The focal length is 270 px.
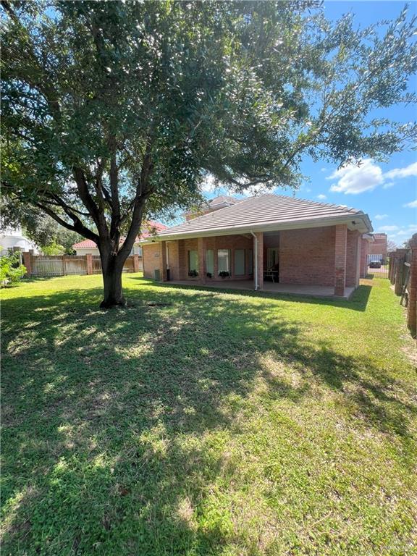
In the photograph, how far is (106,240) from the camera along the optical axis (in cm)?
829

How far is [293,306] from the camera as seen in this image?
9.03 meters

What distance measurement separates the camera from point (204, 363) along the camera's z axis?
459 centimetres

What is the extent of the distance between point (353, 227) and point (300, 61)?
8321mm

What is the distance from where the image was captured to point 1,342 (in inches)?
220

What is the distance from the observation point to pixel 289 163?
609cm

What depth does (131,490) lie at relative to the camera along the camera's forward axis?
2.18 m

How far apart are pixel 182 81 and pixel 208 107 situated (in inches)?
22.1

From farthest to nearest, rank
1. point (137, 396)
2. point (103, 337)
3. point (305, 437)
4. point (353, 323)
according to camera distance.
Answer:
point (353, 323) > point (103, 337) > point (137, 396) > point (305, 437)

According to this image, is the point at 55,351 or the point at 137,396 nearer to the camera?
the point at 137,396

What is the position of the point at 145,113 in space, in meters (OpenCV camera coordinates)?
(-0.92, -2.40, 3.95)

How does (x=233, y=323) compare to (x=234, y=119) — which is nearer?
(x=234, y=119)

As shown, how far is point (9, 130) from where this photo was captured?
489 cm

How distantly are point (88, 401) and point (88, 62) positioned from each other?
5.22 metres

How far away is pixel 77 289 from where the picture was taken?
1401cm

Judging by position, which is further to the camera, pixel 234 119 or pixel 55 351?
pixel 55 351

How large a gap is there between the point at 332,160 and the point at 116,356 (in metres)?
6.08

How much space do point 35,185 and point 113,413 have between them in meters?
3.53

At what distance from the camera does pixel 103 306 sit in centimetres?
868

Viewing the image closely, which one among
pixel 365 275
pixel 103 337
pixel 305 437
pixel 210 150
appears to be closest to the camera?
pixel 305 437

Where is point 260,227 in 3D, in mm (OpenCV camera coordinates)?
(2239, -2177, 11734)

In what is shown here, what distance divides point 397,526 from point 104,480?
2.25 metres

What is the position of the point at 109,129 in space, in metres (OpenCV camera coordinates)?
(-1.60, -2.39, 4.38)
